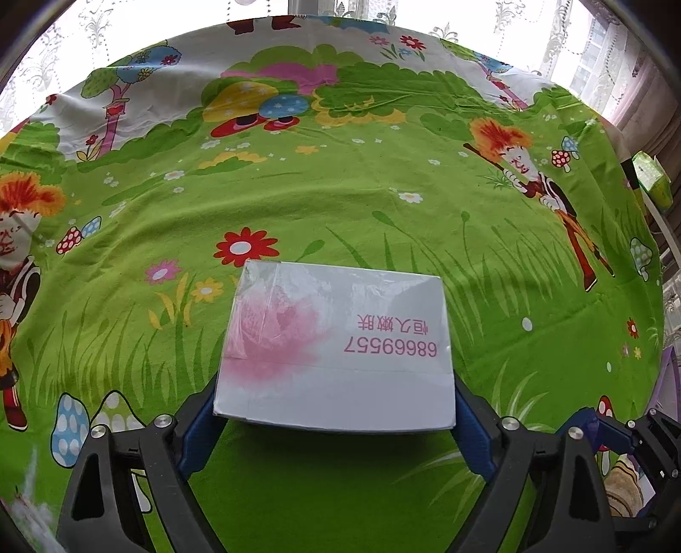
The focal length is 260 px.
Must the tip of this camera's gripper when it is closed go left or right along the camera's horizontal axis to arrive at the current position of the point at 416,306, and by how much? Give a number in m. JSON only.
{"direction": "right", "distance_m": 0.033}

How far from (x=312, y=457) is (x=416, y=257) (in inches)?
5.00

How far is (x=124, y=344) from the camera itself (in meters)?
0.114

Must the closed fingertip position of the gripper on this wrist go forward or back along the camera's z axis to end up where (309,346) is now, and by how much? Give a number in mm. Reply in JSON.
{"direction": "back", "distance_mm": 38}

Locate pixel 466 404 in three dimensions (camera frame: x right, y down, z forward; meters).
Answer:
(0.048, 0.041, 0.082)

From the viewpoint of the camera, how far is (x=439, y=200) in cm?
18.9

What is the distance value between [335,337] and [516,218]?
0.210 m

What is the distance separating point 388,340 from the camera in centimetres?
9.6

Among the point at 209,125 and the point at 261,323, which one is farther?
the point at 209,125

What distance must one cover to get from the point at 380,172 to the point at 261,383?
0.610 ft

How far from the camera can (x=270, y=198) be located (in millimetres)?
174

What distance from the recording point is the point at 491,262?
0.162m

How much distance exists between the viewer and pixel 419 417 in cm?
8.2

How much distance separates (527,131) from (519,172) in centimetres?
11.4

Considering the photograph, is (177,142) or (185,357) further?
(177,142)

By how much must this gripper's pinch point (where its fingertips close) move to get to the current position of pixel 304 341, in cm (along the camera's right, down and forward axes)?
(-1.1, -1.8, -3.7)

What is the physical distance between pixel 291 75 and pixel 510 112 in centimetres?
32.7

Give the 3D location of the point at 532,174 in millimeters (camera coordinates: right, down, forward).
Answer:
(250, -153, 238)

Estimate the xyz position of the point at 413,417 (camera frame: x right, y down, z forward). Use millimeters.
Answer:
(27, 43, 82)

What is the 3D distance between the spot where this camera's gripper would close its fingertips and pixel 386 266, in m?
0.063

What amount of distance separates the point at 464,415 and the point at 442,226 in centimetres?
13.5

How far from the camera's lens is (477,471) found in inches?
2.52

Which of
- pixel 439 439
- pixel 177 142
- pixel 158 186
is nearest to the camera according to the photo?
pixel 439 439

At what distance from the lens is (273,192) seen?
0.179 meters

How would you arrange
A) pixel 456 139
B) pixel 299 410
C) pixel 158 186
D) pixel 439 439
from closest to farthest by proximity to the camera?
1. pixel 299 410
2. pixel 439 439
3. pixel 158 186
4. pixel 456 139

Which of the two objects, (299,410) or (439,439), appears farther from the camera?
(439,439)

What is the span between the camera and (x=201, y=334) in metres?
0.125
